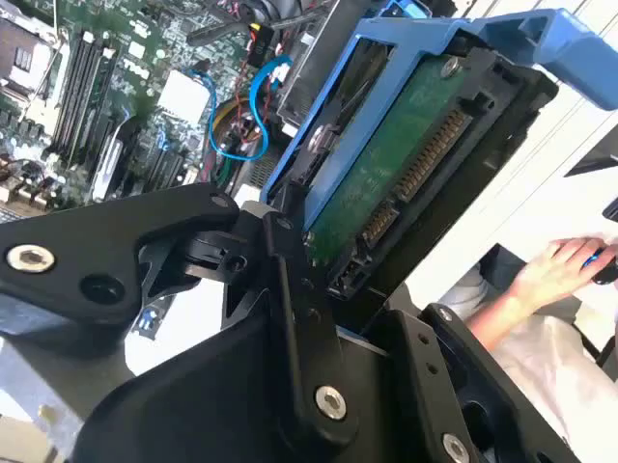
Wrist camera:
Looking through the camera, point x=522, y=110 is about 3.3 inches away.
Looking through the camera, point x=75, y=133 is about 16.5 inches away.
Looking through the camera, point x=67, y=113 is about 16.3 inches away.
Looking through the camera, point x=279, y=84 is about 14.2 inches away.
Looking through the camera, point x=75, y=64 is about 15.3 inches away.
Looking through the camera, point x=271, y=151 is about 15.2 inches away.
